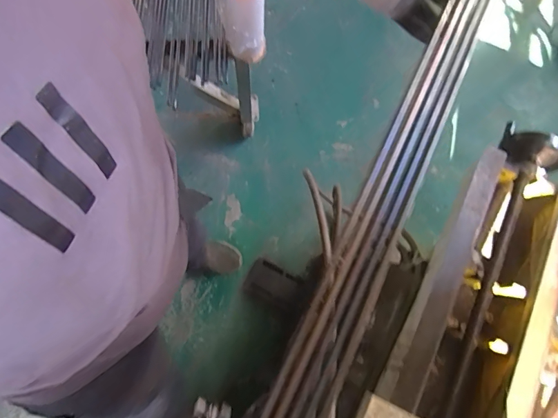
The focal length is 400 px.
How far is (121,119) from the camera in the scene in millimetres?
265

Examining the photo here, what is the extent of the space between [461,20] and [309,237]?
105.9cm

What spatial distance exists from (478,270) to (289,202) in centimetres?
72.3

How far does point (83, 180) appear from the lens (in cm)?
24.6

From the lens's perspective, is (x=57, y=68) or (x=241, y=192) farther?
(x=241, y=192)

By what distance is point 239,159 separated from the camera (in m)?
1.532

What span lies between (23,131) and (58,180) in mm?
35

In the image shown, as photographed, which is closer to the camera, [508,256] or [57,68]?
[57,68]

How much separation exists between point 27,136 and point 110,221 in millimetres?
91

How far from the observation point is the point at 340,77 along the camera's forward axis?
64.73 inches

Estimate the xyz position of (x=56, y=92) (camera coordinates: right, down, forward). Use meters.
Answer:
(-0.120, -0.063, 0.214)

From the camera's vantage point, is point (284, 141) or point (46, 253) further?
point (284, 141)

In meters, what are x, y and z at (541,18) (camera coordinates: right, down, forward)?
(1.175, -0.851, 1.767)

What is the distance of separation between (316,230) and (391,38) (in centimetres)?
84.1

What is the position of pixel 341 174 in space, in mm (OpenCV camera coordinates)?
(240, -134, 1519)

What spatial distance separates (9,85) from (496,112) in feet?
6.131

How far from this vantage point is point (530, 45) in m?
1.749

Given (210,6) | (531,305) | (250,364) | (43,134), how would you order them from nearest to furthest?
(43,134) < (531,305) < (210,6) < (250,364)

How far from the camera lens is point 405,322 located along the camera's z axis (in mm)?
921

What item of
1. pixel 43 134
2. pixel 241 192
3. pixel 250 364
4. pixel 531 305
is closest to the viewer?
pixel 43 134

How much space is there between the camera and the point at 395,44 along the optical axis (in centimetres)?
160.6

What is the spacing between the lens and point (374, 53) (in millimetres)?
1644

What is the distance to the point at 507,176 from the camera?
0.987 meters
